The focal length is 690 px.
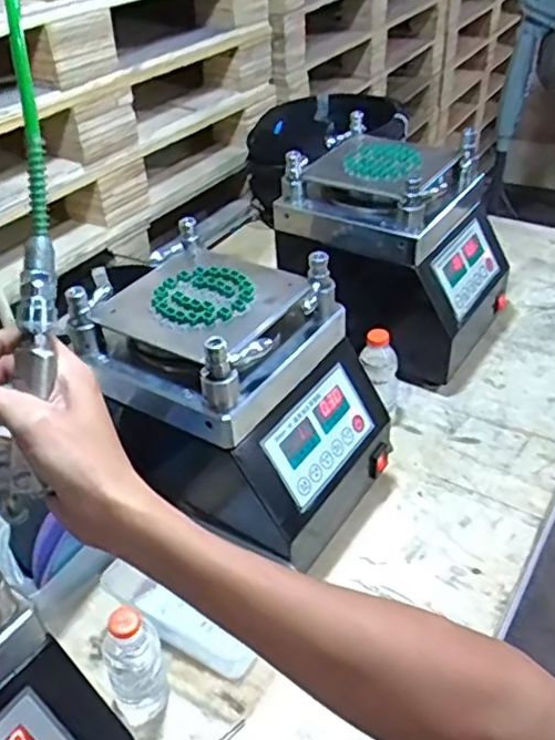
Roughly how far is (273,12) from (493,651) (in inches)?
56.36

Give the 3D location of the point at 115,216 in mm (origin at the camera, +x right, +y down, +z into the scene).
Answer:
(-295, -279, 1262)

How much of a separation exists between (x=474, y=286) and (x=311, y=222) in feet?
0.82

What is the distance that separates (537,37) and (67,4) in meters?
1.38

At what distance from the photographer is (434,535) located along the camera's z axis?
31.62 inches

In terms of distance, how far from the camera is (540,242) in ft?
4.45

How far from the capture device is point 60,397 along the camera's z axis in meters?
0.41

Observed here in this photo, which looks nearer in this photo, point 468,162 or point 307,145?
point 468,162

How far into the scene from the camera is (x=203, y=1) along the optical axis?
1368mm

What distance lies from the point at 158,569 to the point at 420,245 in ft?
1.99

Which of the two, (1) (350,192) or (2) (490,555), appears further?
(1) (350,192)

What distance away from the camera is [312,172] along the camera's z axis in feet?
3.15

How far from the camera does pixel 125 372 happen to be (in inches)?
27.17

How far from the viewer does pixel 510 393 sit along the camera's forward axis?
99.1 centimetres

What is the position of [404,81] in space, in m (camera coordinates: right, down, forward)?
(0.413, -0.934, 2.266)

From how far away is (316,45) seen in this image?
192.1 centimetres

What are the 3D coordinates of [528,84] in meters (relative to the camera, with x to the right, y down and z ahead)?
(0.772, -0.875, 2.151)

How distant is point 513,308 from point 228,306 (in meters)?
0.65

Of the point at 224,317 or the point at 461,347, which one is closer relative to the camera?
the point at 224,317

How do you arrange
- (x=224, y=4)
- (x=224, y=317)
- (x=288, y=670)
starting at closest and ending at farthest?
1. (x=288, y=670)
2. (x=224, y=317)
3. (x=224, y=4)

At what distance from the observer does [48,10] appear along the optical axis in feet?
3.37

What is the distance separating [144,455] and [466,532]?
0.38 meters

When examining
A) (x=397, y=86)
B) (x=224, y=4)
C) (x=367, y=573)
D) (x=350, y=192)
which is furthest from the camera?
(x=397, y=86)
